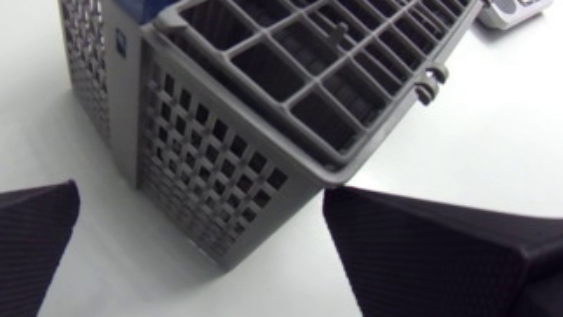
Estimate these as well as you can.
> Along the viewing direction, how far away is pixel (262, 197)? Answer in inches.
4.8 inches.
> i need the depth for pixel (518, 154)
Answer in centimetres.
31.8 centimetres.
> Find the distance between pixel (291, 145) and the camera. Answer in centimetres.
9.5 centimetres.
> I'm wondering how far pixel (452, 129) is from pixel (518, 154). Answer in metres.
0.086 metres.
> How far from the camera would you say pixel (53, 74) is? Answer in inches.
8.2 inches.
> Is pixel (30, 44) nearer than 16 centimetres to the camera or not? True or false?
False.
